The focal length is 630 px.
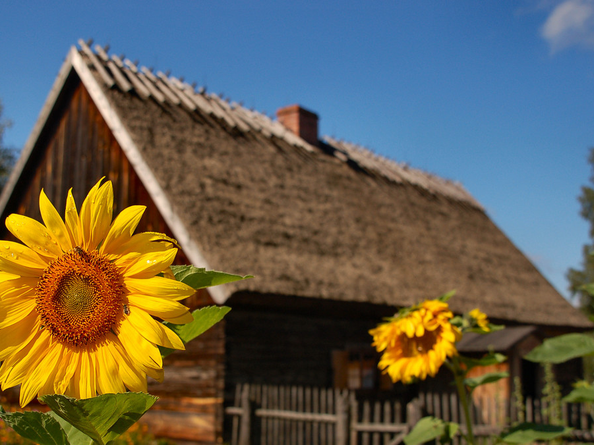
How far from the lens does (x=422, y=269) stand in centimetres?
1206

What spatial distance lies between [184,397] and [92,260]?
7869 mm

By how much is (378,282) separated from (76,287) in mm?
9289

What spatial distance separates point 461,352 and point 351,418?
133 inches

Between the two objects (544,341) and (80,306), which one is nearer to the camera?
(80,306)

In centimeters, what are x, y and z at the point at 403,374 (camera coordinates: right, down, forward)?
(41, 58, 242)

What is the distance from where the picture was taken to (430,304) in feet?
7.50

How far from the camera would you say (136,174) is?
9214 mm

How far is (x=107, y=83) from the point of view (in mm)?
9686

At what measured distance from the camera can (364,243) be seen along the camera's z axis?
11204 millimetres

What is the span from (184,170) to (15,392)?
493 centimetres

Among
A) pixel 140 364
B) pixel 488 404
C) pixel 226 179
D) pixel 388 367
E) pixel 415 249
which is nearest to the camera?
pixel 140 364

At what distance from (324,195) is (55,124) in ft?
16.3

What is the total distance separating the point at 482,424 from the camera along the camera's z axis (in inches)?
373

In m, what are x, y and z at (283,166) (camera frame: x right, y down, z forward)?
(-0.26, -1.04, 11.70)

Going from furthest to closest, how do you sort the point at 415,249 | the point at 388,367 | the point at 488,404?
the point at 415,249
the point at 488,404
the point at 388,367

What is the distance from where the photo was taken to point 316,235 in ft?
33.7

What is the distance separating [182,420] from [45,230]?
7.85 metres

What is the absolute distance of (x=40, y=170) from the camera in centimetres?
1109

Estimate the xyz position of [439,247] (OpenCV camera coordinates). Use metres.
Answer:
(3.08, 0.55, 13.75)

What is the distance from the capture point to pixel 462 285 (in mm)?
12746

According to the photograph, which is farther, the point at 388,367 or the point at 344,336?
the point at 344,336
